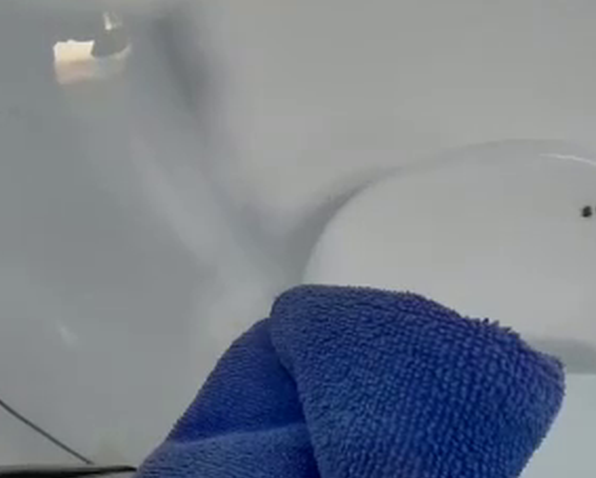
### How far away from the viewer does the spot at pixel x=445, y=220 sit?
280 millimetres.

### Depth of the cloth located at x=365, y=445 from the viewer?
65 millimetres.

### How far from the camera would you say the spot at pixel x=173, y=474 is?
67 millimetres.

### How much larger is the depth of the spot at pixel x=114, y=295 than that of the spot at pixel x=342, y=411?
511 millimetres.

